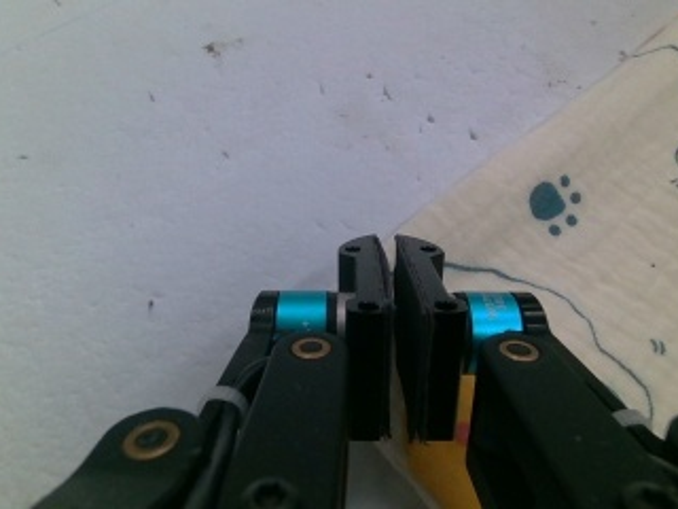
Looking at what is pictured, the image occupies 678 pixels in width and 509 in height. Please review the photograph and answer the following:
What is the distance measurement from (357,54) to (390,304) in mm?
108

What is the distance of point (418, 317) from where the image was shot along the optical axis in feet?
0.257

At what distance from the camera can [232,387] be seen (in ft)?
0.229

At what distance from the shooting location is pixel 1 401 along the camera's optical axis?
99 millimetres

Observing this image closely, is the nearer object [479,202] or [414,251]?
[414,251]

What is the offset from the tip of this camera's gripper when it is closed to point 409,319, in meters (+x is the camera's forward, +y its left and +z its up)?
(-0.030, -0.003, -0.004)

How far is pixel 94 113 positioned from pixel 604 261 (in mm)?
154

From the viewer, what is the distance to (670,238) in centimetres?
13.2

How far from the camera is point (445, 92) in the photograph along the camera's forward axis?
0.151m

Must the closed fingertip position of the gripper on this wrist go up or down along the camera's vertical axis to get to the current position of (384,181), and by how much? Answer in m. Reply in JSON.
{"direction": "up", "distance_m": 0.029}

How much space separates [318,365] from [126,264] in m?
0.072

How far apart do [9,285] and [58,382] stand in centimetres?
2.9

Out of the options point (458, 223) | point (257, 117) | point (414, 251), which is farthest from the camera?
point (257, 117)

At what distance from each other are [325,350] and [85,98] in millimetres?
119

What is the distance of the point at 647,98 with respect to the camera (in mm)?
157

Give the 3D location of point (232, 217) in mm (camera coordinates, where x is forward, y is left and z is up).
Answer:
(124, 29, 10)

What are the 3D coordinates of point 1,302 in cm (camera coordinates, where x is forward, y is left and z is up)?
(10.9, 8.0, -1.1)

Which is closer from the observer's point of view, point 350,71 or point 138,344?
point 138,344

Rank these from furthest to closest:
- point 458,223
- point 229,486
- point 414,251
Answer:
point 458,223, point 414,251, point 229,486

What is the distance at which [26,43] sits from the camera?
14.7 cm

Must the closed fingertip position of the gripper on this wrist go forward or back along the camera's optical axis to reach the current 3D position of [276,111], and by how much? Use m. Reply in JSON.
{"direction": "forward", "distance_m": 0.028}

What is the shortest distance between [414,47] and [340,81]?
3.2cm

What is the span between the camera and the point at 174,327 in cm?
10.9

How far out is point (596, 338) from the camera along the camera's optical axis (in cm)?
11.6

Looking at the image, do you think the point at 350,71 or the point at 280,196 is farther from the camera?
the point at 350,71

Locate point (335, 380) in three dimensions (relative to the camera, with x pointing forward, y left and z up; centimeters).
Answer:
(6.3, 0.0, -1.7)

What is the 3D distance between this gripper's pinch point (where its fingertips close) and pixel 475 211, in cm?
3.5
